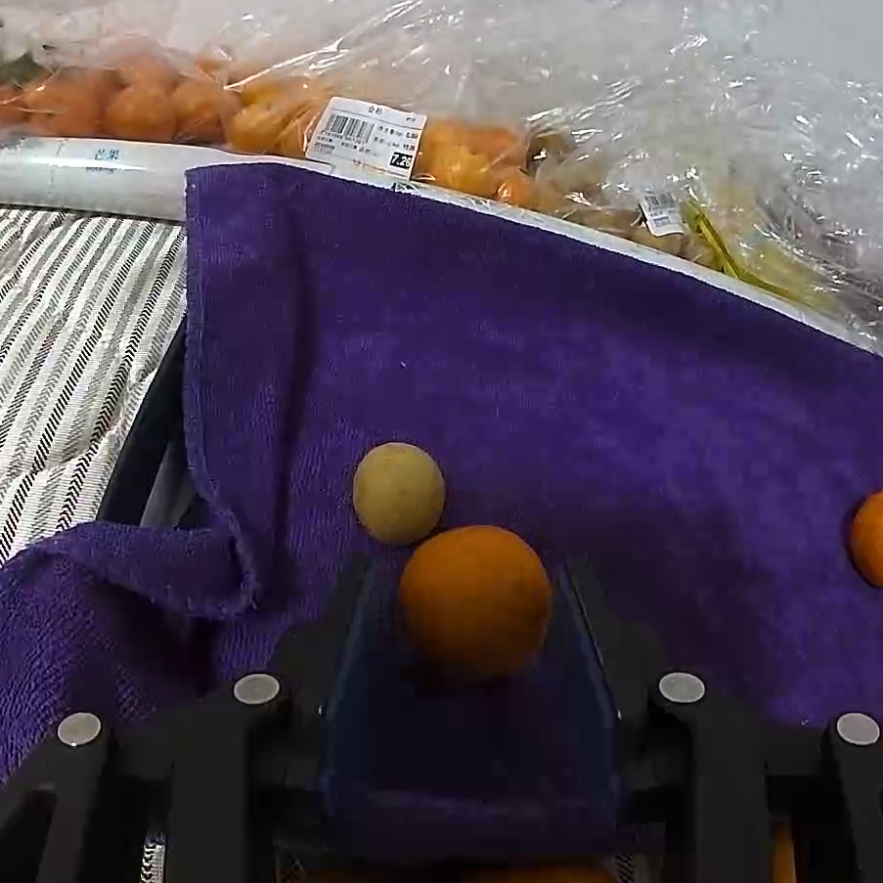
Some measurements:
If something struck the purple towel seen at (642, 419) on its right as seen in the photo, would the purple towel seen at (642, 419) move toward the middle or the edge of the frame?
the middle
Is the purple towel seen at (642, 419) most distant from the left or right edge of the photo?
left
